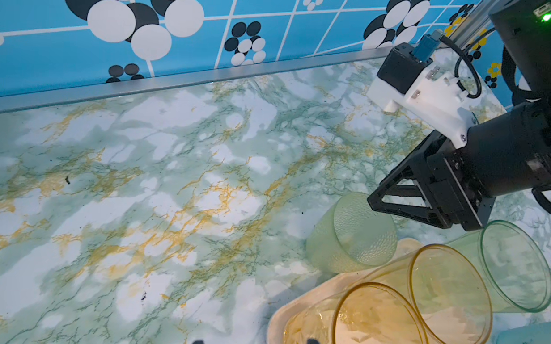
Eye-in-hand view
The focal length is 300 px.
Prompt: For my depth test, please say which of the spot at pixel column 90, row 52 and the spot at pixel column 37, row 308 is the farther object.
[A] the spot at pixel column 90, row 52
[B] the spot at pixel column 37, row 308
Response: A

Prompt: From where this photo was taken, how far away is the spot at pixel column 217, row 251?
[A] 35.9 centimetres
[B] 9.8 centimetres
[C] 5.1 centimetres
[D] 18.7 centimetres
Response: A

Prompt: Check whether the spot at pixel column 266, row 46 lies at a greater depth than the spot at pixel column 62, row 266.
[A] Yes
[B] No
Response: A

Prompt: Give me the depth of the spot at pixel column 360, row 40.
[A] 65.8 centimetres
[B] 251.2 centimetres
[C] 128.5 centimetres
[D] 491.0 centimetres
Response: A

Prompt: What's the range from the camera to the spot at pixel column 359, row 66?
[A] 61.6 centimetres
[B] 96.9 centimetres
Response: A

